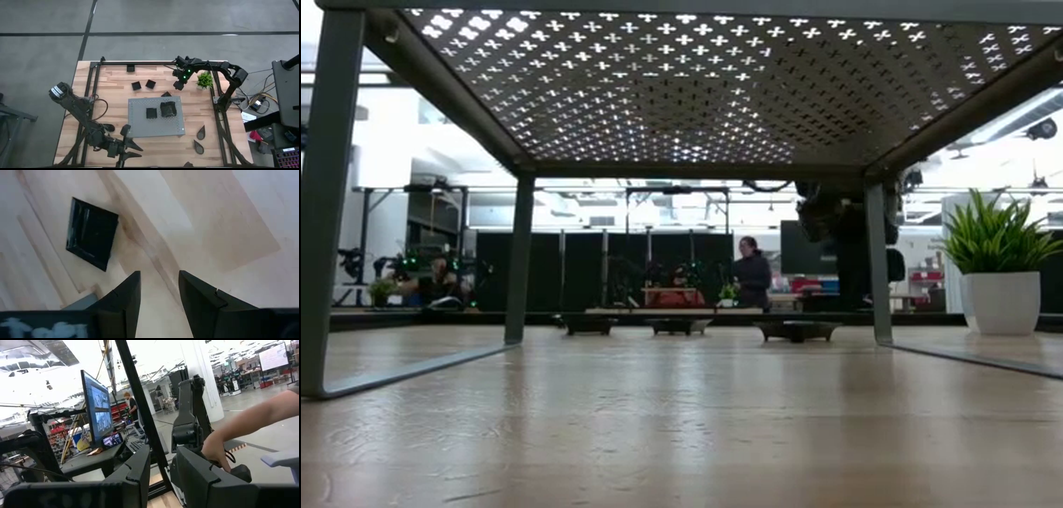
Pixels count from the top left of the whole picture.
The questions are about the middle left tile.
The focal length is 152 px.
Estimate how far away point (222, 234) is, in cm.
12.3
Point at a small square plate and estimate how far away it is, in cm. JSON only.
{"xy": [91, 233], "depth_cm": 17.6}
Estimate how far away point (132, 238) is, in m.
0.159
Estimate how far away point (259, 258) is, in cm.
11.6
